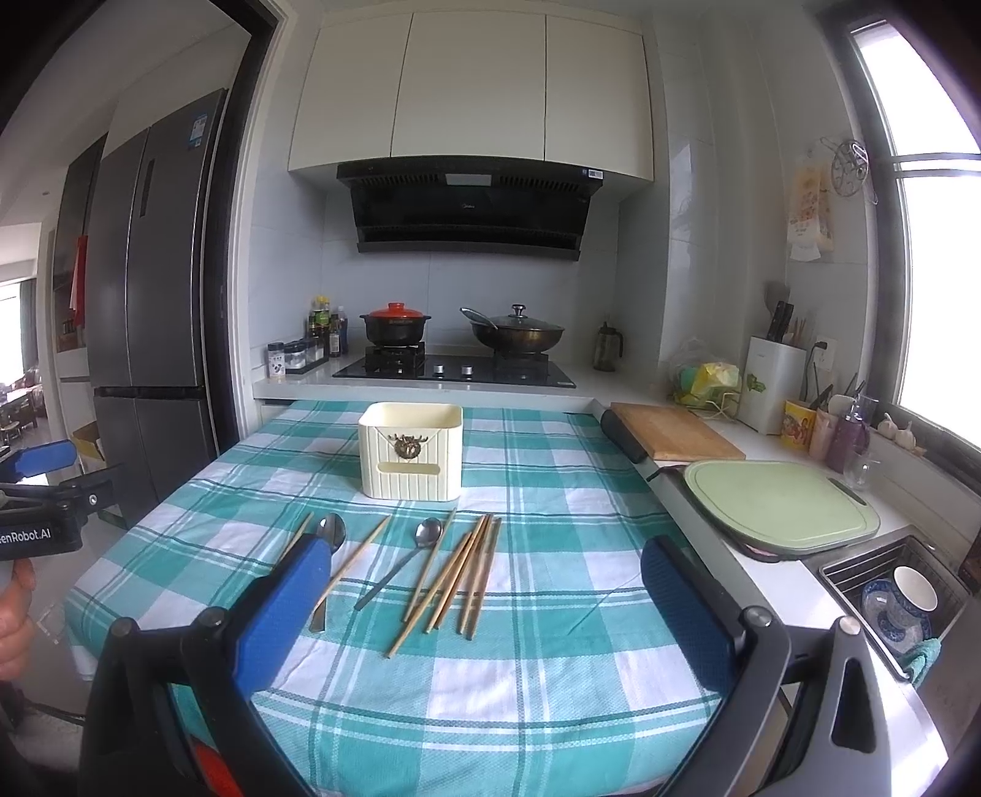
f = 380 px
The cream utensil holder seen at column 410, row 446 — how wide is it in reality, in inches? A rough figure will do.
Looks like 6 in.
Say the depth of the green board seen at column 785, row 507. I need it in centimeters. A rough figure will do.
The depth is 43 cm.
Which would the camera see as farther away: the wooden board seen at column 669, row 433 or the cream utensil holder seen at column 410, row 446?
the wooden board
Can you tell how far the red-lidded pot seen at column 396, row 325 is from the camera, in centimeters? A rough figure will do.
That's 120 cm.
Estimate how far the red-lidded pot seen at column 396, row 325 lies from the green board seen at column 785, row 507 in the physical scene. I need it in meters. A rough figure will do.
~1.17 m
